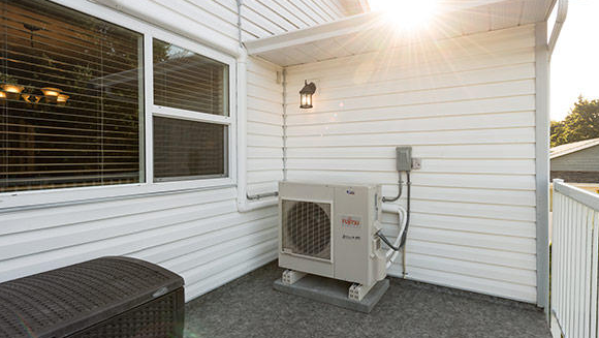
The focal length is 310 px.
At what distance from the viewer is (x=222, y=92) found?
3.07 m

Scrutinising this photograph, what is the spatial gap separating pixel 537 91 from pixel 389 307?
2.15m

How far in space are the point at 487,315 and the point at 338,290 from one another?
47.6 inches

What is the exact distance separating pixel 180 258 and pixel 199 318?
19.6 inches

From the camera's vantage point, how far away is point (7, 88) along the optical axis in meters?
1.67

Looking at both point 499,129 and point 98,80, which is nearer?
point 98,80

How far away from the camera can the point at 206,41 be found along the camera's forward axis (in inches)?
108

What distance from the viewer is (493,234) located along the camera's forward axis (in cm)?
278

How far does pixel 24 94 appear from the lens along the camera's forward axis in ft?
5.67

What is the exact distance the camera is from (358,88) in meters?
3.35

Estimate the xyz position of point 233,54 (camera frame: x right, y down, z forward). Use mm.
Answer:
(-644, -1127, 3070)

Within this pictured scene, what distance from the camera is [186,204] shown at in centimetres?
267

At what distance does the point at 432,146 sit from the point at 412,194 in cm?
51

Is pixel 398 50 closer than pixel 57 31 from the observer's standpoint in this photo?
No

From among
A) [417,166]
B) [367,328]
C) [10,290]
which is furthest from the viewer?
[417,166]

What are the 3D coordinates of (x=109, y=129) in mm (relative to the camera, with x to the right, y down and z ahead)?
(-1300, -269, 2147)

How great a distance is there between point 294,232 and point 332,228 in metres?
0.40

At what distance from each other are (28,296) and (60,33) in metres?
1.52

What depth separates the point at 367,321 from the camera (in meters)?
2.46

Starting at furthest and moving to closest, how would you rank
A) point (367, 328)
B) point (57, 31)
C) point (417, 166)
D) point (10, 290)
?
point (417, 166), point (367, 328), point (57, 31), point (10, 290)

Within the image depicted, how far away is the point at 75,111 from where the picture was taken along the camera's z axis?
196 cm

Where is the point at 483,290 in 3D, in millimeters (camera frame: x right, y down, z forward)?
(1656, 1094, 2842)

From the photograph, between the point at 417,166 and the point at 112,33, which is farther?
the point at 417,166
